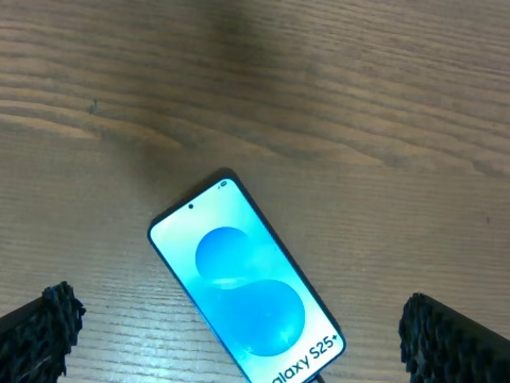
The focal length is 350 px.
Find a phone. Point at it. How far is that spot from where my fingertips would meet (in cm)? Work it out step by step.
Where the fingertips would meet: pixel (236, 314), depth ≈ 9.5 cm
Phone: pixel (219, 246), depth ≈ 24.6 cm
Ahead = object depth − fingertip depth = 24.6 − 9.5 = 15.1 cm
Right of the fingertips ≈ -1.4 cm
Down from the fingertips ≈ 0.5 cm
Distance = √(ahead² + right² + down²) = √(15.1² + (-1.4)² + 0.5²) = 15.2 cm
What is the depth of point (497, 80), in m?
0.293
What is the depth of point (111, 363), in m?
0.241
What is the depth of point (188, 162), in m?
0.256
